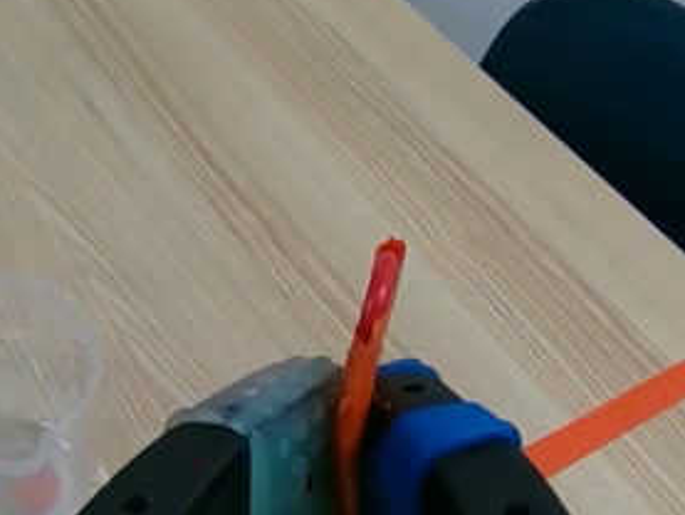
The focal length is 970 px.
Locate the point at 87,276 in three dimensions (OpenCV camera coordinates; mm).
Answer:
(-132, 11, 526)

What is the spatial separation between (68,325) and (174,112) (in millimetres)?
250

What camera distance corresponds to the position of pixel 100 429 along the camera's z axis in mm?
458

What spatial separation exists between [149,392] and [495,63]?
0.367m

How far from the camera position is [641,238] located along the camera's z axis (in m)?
0.591

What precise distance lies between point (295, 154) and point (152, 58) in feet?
0.416

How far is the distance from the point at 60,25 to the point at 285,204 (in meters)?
0.215

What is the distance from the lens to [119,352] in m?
0.491

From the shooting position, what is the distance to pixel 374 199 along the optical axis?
1.939 ft

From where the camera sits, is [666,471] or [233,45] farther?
[233,45]

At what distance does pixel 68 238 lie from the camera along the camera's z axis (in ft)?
1.783

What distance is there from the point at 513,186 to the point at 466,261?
0.253 ft

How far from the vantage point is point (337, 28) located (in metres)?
0.713

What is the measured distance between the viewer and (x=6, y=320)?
16.05 inches

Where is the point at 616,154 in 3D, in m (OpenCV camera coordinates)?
(0.186, -0.069, 0.651)

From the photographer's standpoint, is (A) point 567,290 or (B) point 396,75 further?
(B) point 396,75

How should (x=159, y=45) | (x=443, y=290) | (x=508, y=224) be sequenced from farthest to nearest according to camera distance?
(x=159, y=45) > (x=508, y=224) > (x=443, y=290)

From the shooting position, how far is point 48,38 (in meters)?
0.666

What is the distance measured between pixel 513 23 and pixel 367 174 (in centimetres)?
18.0

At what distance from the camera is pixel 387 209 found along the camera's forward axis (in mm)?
586

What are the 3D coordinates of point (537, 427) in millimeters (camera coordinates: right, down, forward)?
(100, 86, 483)

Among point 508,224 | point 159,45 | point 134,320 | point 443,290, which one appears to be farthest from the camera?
point 159,45
